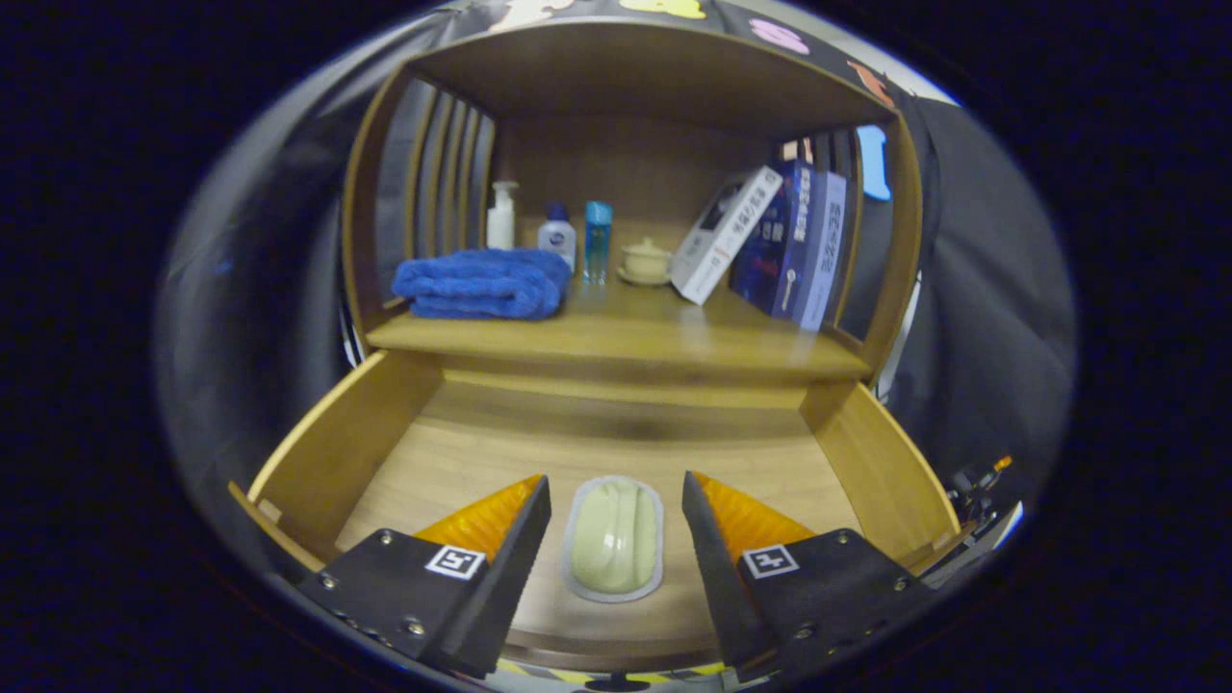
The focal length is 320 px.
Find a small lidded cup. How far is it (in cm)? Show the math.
Location: (645, 261)
Opposite edges: (622, 260), (669, 262)
Size in the image = √((669 - 622)² + (262 - 260)²) = 47 px
Physical size ≈ 7.2 cm
Distance from the camera = focal length · physical size / size in the image = 320 · 7.2 / 47 = 49.0 cm
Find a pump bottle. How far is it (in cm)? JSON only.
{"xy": [500, 218], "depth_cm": 43.1}
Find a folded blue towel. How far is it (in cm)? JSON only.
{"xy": [482, 281], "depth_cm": 27.3}
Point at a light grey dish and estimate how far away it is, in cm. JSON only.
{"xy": [614, 536], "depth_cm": 20.5}
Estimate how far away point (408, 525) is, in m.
0.187
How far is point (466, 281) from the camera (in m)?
0.270
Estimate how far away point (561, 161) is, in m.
0.448
